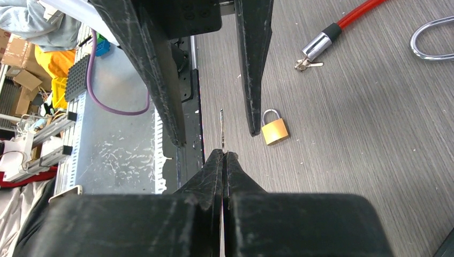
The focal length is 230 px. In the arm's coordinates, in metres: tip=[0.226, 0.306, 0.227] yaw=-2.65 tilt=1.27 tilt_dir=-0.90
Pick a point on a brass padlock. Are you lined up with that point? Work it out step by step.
Brass padlock: at (274, 131)
Spot straight below the gripper: (304, 185)
Gap right in the image ≈ -0.033 m
Gap up in the image ≈ 0.081 m
Image right, in the arm's axes = (cos(yaw), sin(yaw)) = (cos(-2.65), sin(-2.65)) = (-0.882, -0.472)
Image up, in the arm's axes = (-sin(yaw), cos(yaw)) = (0.472, -0.882)
Move = gap right * image right + gap up * image up = -0.033 * (-0.882, -0.472) + 0.081 * (0.472, -0.882) = (0.067, -0.056) m
Target = tip + move = (0.226, 0.306) + (0.067, -0.056) = (0.293, 0.250) m
Length of the move = sqrt(0.067^2 + (-0.056)^2) = 0.087 m
Lined up (within 0.02 m)? 0.087 >= 0.02, so no
